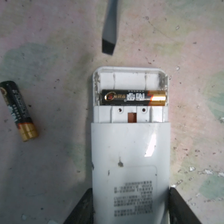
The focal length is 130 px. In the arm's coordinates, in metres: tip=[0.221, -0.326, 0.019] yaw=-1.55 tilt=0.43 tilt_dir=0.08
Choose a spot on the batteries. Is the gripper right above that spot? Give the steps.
Batteries: at (133, 97)
Going straight down, the gripper lands at: (129, 194)
Gap right in the image ≈ 0.003 m
Gap up in the image ≈ 0.064 m
Image right, in the arm's axes = (cos(yaw), sin(yaw)) = (cos(-1.55), sin(-1.55)) = (0.021, -1.000)
Image up, in the arm's axes = (-sin(yaw), cos(yaw)) = (1.000, 0.021)
Move = gap right × image right + gap up × image up = 0.003 × (0.021, -1.000) + 0.064 × (1.000, 0.021) = (0.064, -0.002) m
Goal = tip + move = (0.221, -0.326) + (0.064, -0.002) = (0.285, -0.328) m
Length of the move = √(0.064² + (-0.002)²) = 0.064 m
Lined up (within 0.02 m)? 0.064 ≥ 0.02, so no
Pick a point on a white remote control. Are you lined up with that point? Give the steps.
White remote control: at (130, 152)
Going straight down, the gripper lands at: (129, 194)
Gap right in the image ≈ 0.002 m
Gap up in the image ≈ 0.031 m
Image right, in the arm's axes = (cos(yaw), sin(yaw)) = (cos(-1.55), sin(-1.55)) = (0.021, -1.000)
Image up, in the arm's axes = (-sin(yaw), cos(yaw)) = (1.000, 0.021)
Move = gap right × image right + gap up × image up = 0.002 × (0.021, -1.000) + 0.031 × (1.000, 0.021) = (0.031, -0.001) m
Goal = tip + move = (0.221, -0.326) + (0.031, -0.001) = (0.252, -0.327) m
Length of the move = √(0.031² + (-0.001)²) = 0.031 m
Lined up (within 0.02 m)? 0.031 ≥ 0.02, so no
